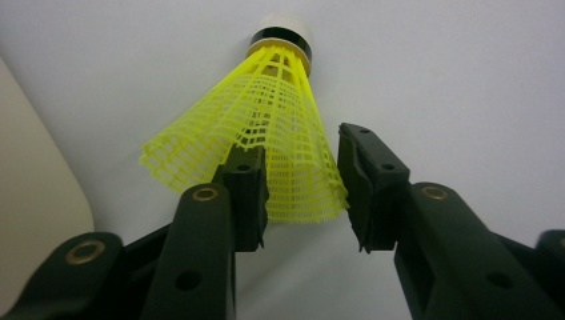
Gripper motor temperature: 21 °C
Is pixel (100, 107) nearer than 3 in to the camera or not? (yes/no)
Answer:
no
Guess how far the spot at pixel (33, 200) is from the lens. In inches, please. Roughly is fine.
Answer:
5 in
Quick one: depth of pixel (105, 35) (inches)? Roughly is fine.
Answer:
5 in
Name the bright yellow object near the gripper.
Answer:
It is a shuttlecock.
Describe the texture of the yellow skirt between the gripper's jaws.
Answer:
It has an open, net-like mesh with ribs running along it.
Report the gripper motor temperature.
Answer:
The gripper motor temperature is 21 °C.
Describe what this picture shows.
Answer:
A dark gripper is positioned over a yellow shuttlecock lying on a pale surface, with a cream-coloured curved object at the left edge.
